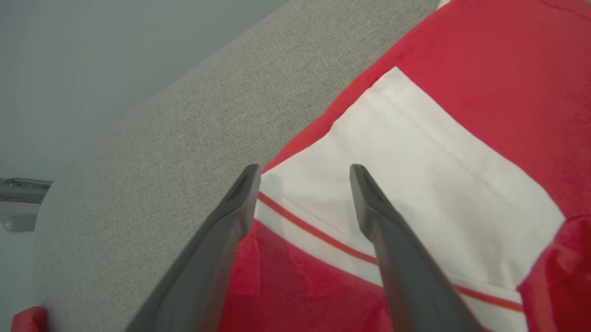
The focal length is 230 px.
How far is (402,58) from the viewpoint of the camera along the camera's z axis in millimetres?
147

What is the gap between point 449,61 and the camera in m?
0.143

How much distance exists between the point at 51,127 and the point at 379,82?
715 mm

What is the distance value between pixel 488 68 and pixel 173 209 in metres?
0.255

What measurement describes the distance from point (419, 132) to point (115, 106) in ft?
2.129

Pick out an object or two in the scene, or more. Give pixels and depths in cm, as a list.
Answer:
- white panel (416,185): 13.3 cm

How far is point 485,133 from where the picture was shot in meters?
0.130

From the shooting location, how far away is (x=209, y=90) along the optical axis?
222 mm

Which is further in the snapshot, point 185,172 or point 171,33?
point 171,33

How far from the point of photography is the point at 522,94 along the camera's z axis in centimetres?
12.8

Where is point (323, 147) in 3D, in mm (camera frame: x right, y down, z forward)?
(17, -7, 133)

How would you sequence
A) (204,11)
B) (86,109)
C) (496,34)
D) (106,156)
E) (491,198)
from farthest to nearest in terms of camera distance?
(86,109), (204,11), (106,156), (496,34), (491,198)

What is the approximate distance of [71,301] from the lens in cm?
21.6

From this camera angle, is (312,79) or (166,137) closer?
(312,79)

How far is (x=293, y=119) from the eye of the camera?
17.9 centimetres

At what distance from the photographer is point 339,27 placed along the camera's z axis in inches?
7.51

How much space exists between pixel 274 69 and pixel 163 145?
132 millimetres

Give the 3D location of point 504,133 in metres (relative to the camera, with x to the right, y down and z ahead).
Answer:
(0.122, -0.015, 0.127)
